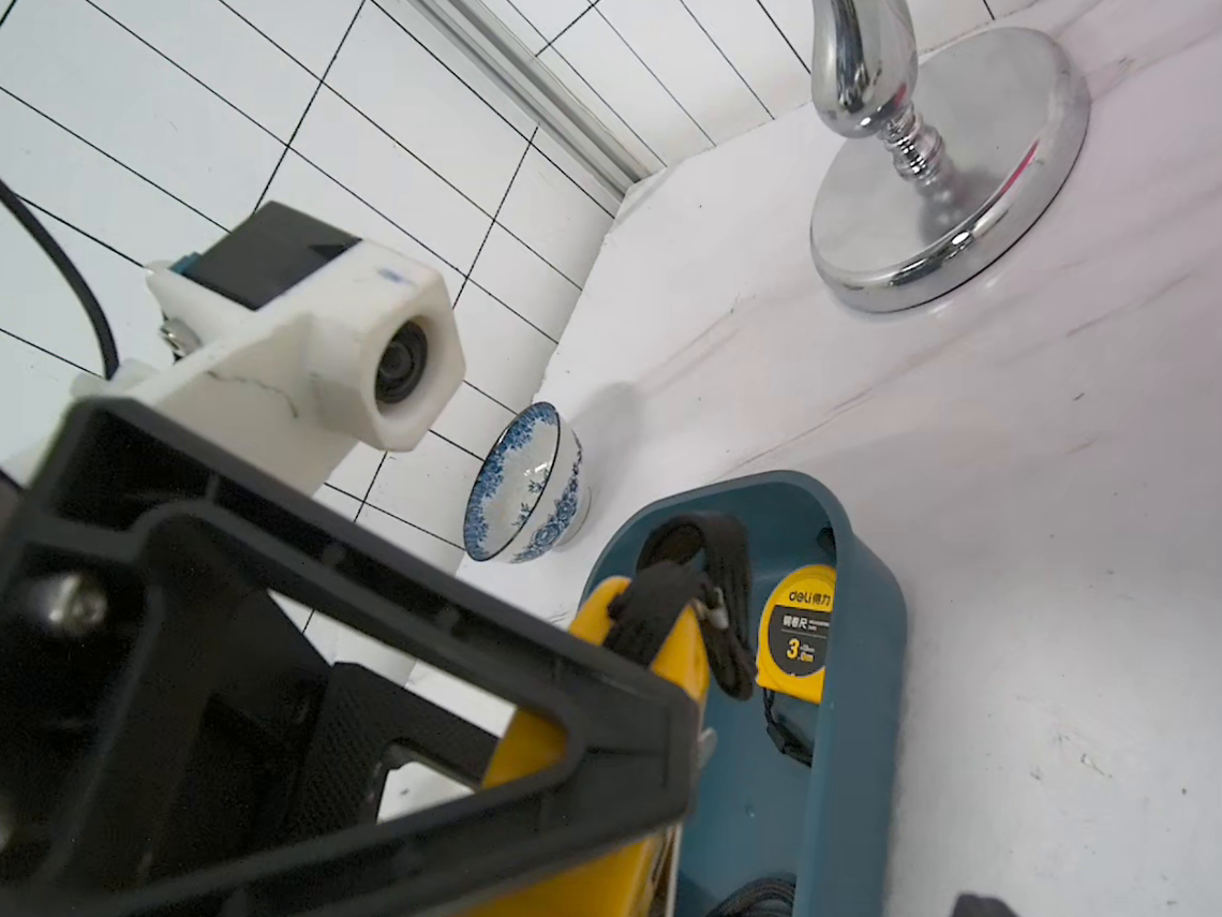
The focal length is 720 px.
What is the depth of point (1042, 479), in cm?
28.8
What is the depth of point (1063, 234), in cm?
32.8
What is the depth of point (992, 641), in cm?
27.7
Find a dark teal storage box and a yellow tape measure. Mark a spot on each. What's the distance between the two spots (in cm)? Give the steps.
Dark teal storage box: at (783, 817), depth ≈ 31.1 cm
Yellow tape measure: at (798, 608), depth ≈ 31.7 cm
Gap in the image plane ≈ 8.4 cm
Depth gap = 31.7 - 31.1 = 0.6 cm
Distance = √(gap in the image plane² + depth gap²) = √(8.4² + 0.6²) = 8.4 cm
